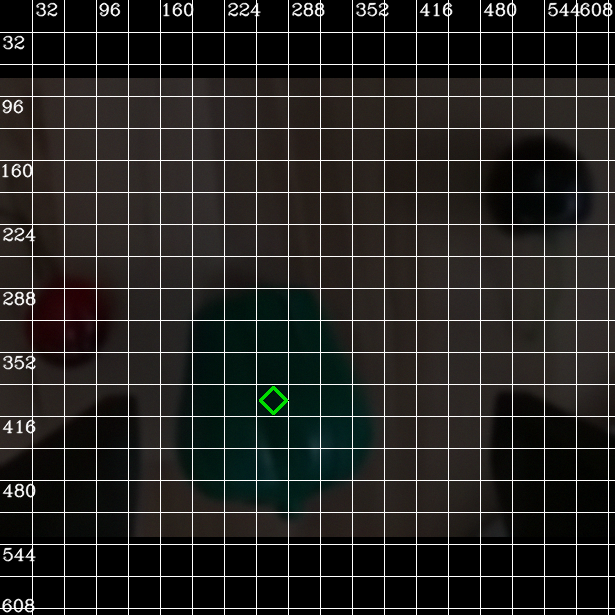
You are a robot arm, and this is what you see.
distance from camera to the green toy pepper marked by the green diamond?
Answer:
It's 7.6 in away.
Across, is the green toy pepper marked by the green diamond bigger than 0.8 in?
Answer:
yes
